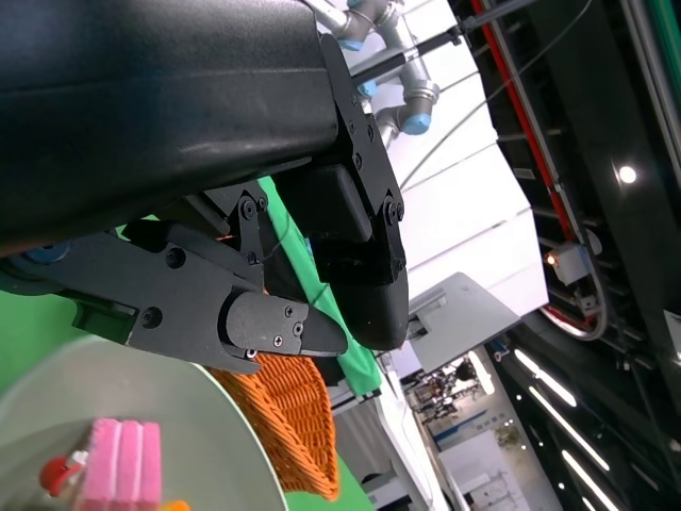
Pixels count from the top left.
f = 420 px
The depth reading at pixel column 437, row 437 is 5.53 metres.
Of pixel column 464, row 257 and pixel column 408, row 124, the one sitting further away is pixel column 464, row 257.
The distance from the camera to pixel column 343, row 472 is 0.70 metres.
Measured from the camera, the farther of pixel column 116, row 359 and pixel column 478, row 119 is pixel column 478, row 119.
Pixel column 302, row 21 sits 0.09 metres from the camera.
